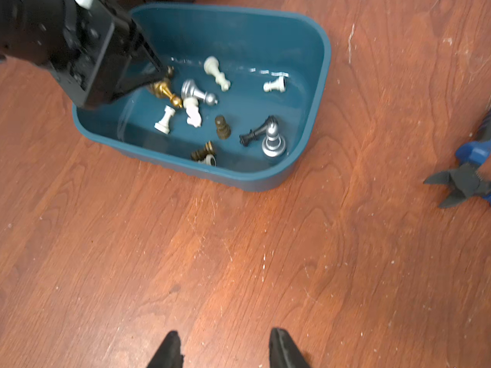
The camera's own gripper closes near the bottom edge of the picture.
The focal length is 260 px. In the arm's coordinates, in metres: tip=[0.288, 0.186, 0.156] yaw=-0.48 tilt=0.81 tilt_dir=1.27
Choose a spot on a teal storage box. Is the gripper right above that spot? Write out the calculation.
Teal storage box: at (318, 93)
Where the gripper would land: (260, 316)
Error right in the picture ≈ 0.057 m
Error up in the picture ≈ 0.163 m
Picture right, in the arm's axes = (cos(yaw), sin(yaw)) = (cos(-0.48), sin(-0.48)) = (0.887, -0.462)
Picture up, in the arm's axes = (-sin(yaw), cos(yaw)) = (0.462, 0.887)
Move = error right × picture right + error up × picture up = 0.057 × (0.887, -0.462) + 0.163 × (0.462, 0.887) = (0.126, 0.118) m
Goal = tip + move = (0.288, 0.186) + (0.126, 0.118) = (0.414, 0.304) m
Length of the move = √(0.126² + 0.118²) = 0.173 m
Lined up (within 0.02 m)? 0.173 ≥ 0.02, so no
